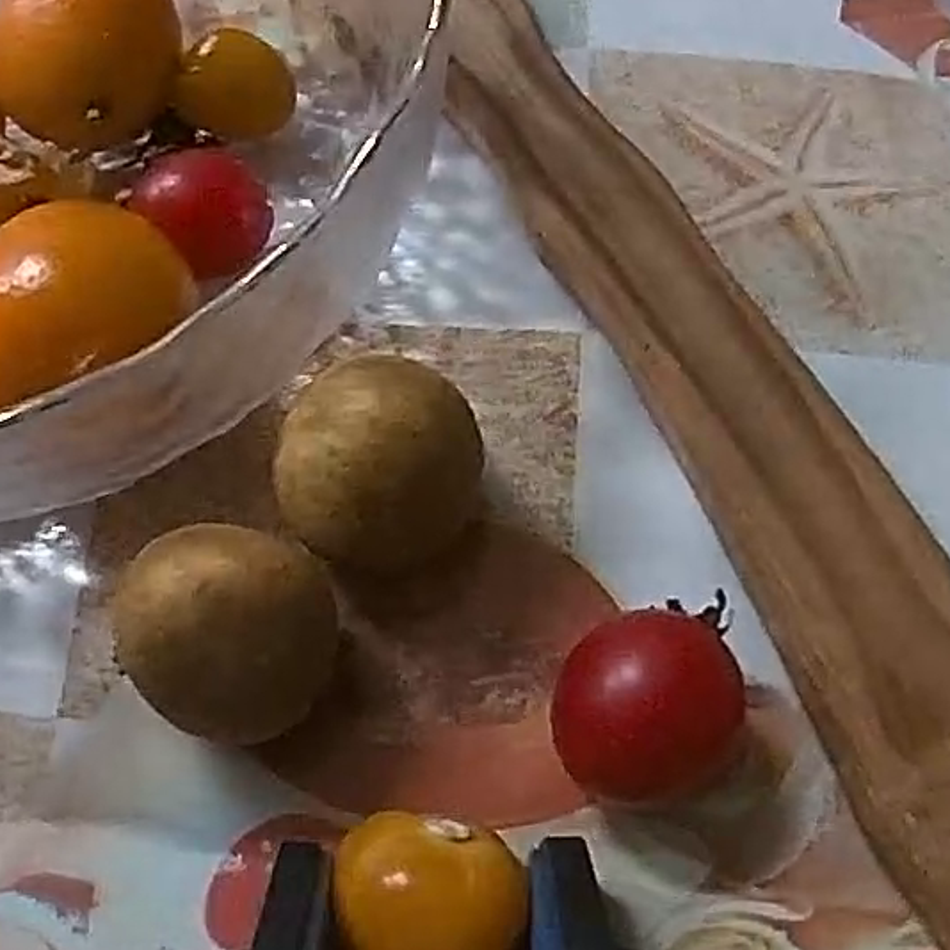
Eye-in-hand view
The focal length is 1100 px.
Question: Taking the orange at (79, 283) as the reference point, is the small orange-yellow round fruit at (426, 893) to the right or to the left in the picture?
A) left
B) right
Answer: B) right

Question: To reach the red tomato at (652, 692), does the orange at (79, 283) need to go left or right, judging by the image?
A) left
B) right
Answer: B) right

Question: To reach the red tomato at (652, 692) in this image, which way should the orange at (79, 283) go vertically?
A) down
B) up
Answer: A) down

